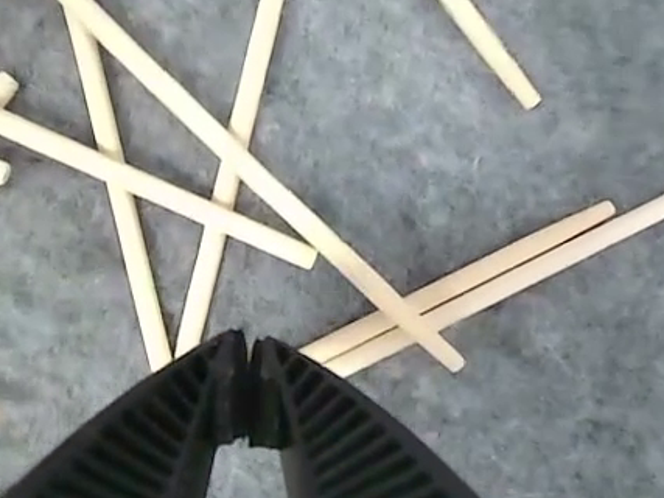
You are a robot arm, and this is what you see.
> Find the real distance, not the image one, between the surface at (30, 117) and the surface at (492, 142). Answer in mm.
116 millimetres
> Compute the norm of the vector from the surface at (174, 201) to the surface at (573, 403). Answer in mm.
116 millimetres
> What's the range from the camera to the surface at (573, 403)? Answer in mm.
192 millimetres
